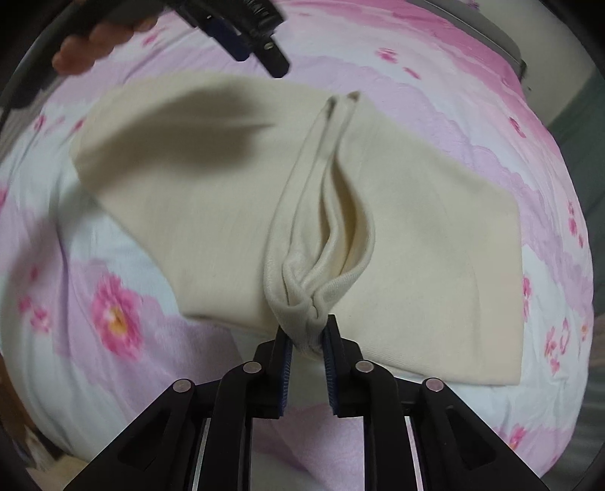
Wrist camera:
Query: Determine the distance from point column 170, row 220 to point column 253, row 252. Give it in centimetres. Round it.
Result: 8 centimeters
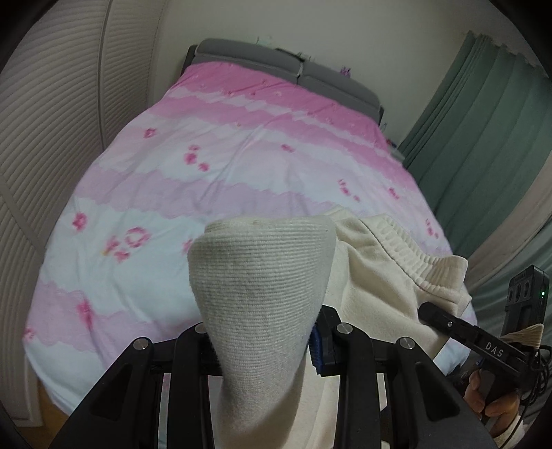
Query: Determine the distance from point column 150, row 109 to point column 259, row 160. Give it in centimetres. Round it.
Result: 58 centimeters
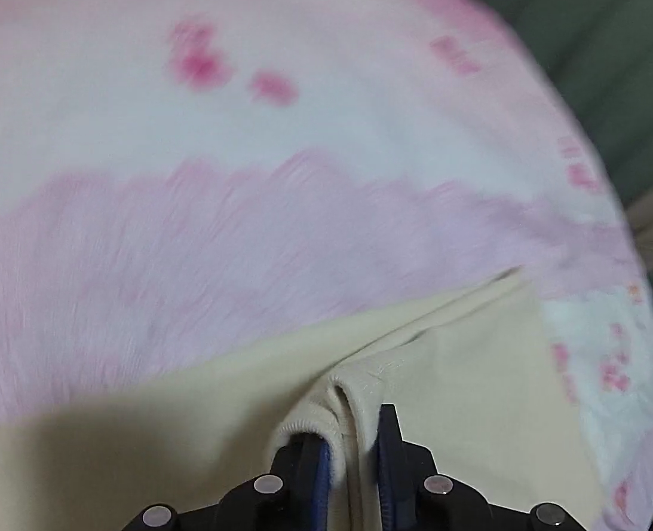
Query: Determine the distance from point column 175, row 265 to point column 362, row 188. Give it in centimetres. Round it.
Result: 13 centimeters
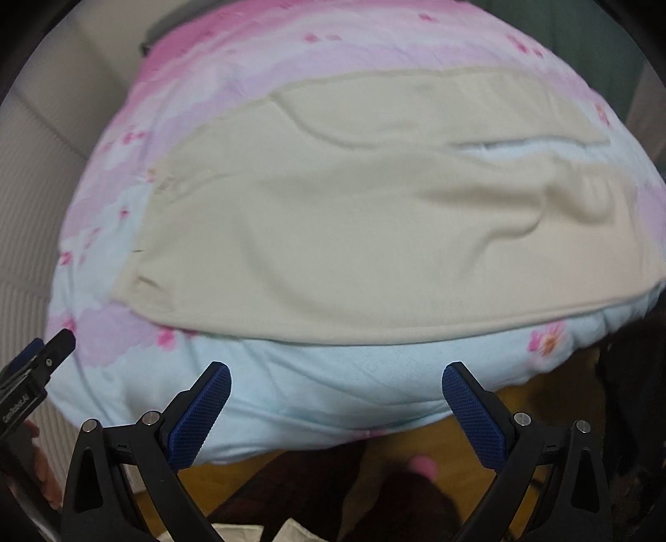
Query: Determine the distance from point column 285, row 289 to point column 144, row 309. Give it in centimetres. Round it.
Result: 21 centimeters
